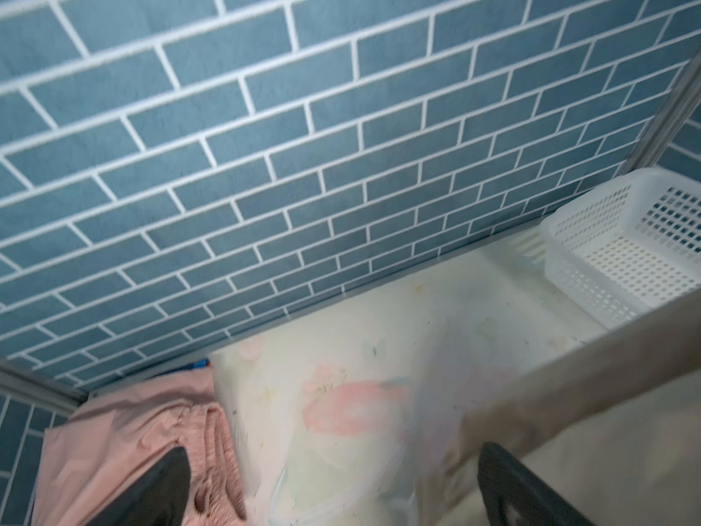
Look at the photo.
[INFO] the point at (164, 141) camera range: 30.6 centimeters
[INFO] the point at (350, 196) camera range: 45.5 centimeters
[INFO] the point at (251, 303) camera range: 51.2 centimeters
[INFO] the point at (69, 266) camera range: 34.5 centimeters
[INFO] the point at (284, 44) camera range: 29.8 centimeters
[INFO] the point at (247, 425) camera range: 45.2 centimeters
